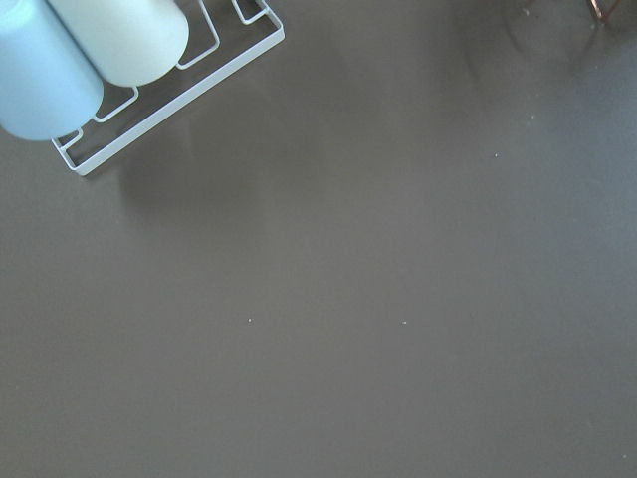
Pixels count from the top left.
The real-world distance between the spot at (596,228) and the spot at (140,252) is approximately 0.38 meters.
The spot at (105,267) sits 0.40 meters from the camera.
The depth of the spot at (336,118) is 0.42 meters.
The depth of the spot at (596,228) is 0.38 meters.
